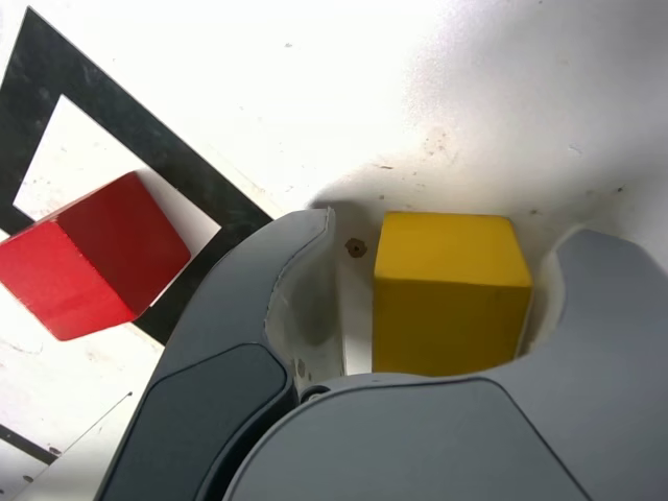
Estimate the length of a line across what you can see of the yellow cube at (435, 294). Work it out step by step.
Actual span ≈ 3.9 cm
Opposite edges: (372, 292), (530, 297)
Span in the image = sqrt((530 - 372)^2 + (297 - 292)^2) = 158 px
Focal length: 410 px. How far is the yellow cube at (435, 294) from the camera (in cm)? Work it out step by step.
Depth = focal length * actual span / span in the image = 410 * 3.9 / 158 = 10.1 cm
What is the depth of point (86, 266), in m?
0.123
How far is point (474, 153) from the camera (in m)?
0.125
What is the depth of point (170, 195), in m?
0.153
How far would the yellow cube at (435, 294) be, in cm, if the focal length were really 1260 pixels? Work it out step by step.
Depth = focal length * actual span / span in the image = 1260 * 3.9 / 158 = 31.1 cm
